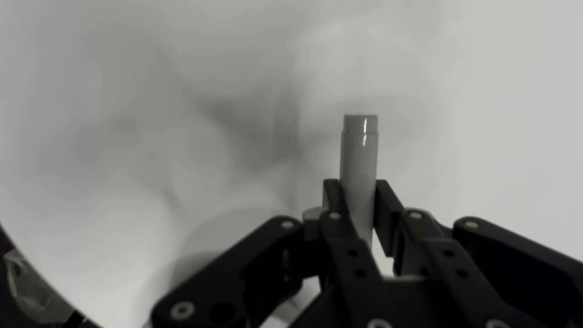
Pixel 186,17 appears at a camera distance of 23.8 cm.
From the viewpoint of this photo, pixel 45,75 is 24.7 cm away.
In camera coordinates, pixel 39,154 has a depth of 26.7 cm.
